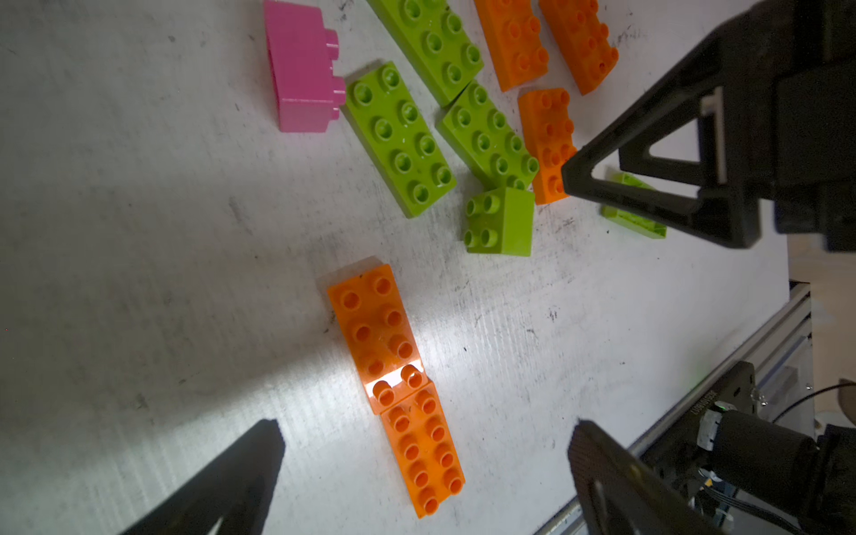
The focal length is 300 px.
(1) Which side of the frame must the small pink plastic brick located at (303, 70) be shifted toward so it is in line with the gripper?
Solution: Right
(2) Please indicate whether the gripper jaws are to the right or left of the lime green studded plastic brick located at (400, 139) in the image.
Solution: Right
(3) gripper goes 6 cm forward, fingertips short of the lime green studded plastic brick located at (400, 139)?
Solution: Yep
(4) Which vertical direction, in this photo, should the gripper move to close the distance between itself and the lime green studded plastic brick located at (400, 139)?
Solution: Up
